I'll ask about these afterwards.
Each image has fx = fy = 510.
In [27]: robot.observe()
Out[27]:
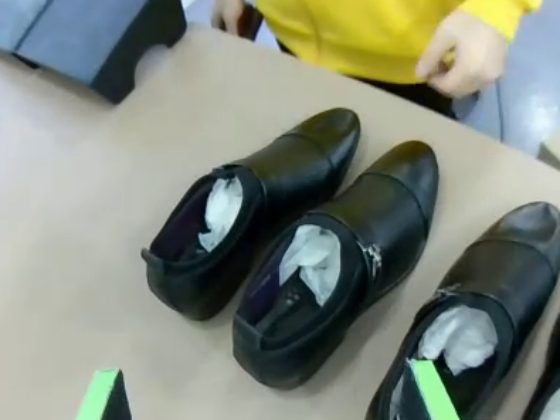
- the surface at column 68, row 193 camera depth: 60.2 cm
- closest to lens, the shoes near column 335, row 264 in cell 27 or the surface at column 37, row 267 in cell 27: The shoes near column 335, row 264 in cell 27
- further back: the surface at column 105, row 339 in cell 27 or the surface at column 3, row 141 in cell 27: The surface at column 3, row 141 in cell 27
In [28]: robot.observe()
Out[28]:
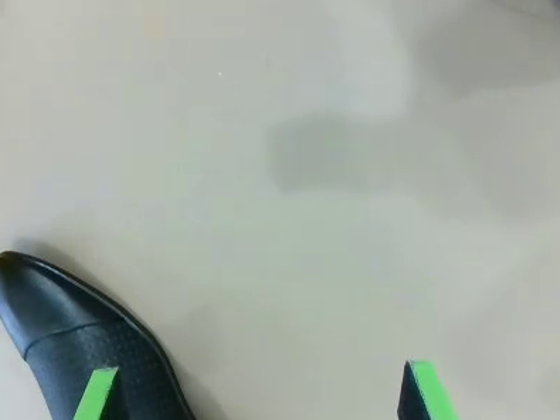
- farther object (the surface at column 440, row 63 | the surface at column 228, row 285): The surface at column 228, row 285
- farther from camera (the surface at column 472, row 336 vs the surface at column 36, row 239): The surface at column 36, row 239
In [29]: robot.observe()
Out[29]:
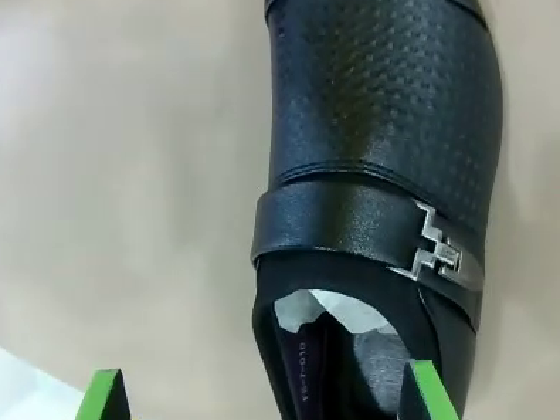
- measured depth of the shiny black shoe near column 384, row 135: 16.6 cm
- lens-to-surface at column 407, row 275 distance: 15.6 cm
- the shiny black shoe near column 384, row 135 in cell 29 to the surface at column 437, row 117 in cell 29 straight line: 2.0 cm
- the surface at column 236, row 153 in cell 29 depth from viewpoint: 27.2 cm
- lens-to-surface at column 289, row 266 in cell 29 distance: 16.7 cm
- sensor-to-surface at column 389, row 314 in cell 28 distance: 29.4 cm
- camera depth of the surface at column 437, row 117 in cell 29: 16.7 cm
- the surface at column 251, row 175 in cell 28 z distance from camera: 28.4 cm
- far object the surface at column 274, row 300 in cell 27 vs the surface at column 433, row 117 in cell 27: The surface at column 433, row 117 in cell 27
